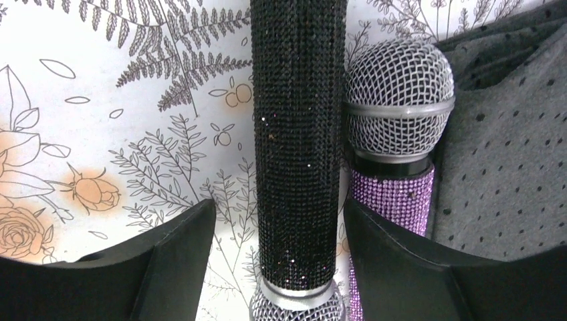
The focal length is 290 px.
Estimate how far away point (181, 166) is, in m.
0.14
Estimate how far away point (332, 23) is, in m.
0.10
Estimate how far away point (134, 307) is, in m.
0.07
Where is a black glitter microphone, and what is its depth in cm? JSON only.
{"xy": [298, 26], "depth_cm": 9.7}
